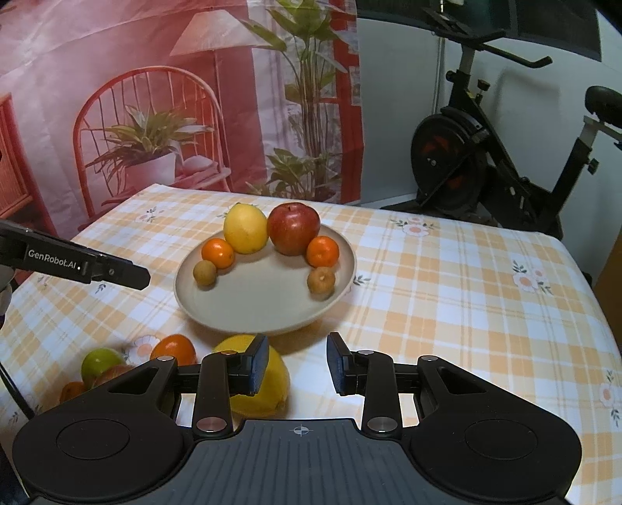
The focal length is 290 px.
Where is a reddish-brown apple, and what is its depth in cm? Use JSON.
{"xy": [292, 222], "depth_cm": 30.9}
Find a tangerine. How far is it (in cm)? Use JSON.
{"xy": [322, 251], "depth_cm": 30.6}
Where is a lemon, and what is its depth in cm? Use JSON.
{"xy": [245, 227], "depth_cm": 32.9}
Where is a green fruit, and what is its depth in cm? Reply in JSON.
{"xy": [98, 360], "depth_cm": 19.2}
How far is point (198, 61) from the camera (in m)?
0.562
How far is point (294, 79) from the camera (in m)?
0.721
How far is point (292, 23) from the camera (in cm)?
60.7
